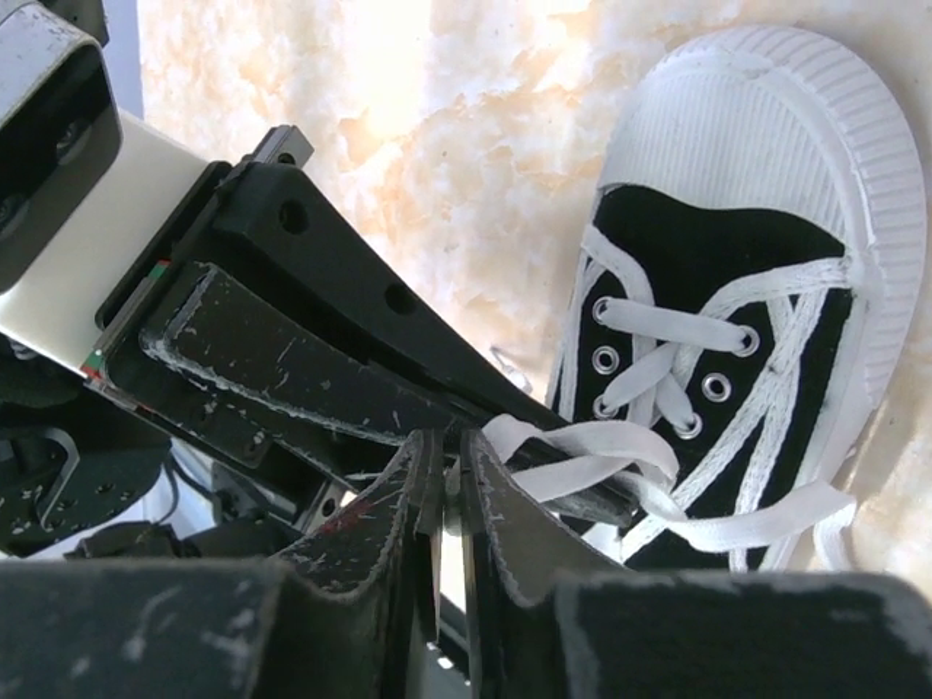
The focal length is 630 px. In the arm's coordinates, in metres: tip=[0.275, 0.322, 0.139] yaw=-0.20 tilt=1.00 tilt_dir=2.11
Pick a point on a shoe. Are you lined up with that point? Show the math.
Shoe: pixel (749, 277)
Where the gripper would land if lowered straight down: (611, 390)
Gap right in the picture ≈ 0.035 m
Gap up in the picture ≈ 0.037 m
Picture right, in the arm's axes = (cos(yaw), sin(yaw)) = (cos(-0.20), sin(-0.20)) = (0.980, -0.199)
Picture up, in the arm's axes = (-sin(yaw), cos(yaw)) = (0.199, 0.980)
Move = gap right × picture right + gap up × picture up = 0.035 × (0.980, -0.199) + 0.037 × (0.199, 0.980) = (0.042, 0.029) m
Goal = tip + move = (0.275, 0.322) + (0.042, 0.029) = (0.317, 0.351) m
Distance to move = √(0.042² + 0.029²) = 0.051 m
Lined up (within 0.02 m)? 0.051 ≥ 0.02, so no
